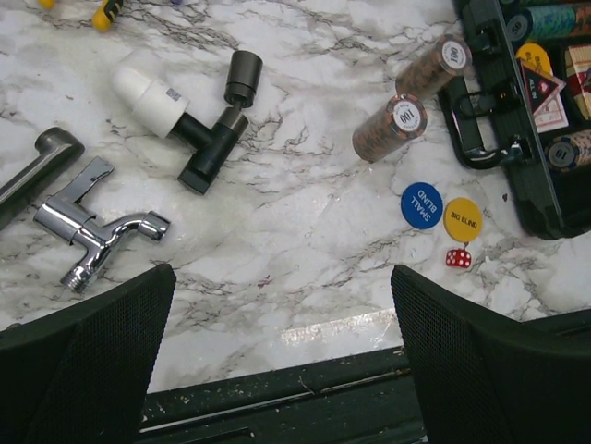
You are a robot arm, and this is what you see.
Tell me how much farther the gripper must advance to line up with the red die.
12.7 centimetres.
do i go right to grab the yellow disc at (463,219)? Answer yes or no.
Yes.
I need to line up with the red die. How far sideways?
From here, 16.8 centimetres right.
Which of the black case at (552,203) and the blue disc at (421,203) has the smaller distance to the fingertips?
Closer one's the blue disc.
Need depth of the yellow disc at (463,219) from the camera.
Looks like 38.4 centimetres.
